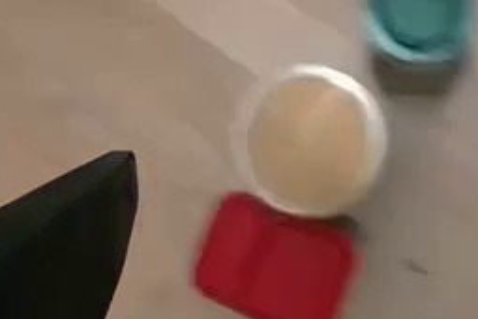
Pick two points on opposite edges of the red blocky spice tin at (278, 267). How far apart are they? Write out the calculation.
Real size ~ 6.3 cm
Edge pixels: (204, 238), (344, 294)
Size in pixels = sqrt((344 - 204)**2 + (294 - 238)**2) = 151 px
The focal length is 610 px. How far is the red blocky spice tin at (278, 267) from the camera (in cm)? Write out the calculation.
Distance from the camera = focal length * real size / size in pixels = 610 * 6.3 / 151 = 25.5 cm
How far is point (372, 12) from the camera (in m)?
0.237
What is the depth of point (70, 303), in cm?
8.1
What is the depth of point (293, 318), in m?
0.250
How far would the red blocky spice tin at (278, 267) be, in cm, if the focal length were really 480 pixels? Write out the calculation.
Distance from the camera = focal length * real size / size in pixels = 480 * 6.3 / 151 = 20.0 cm
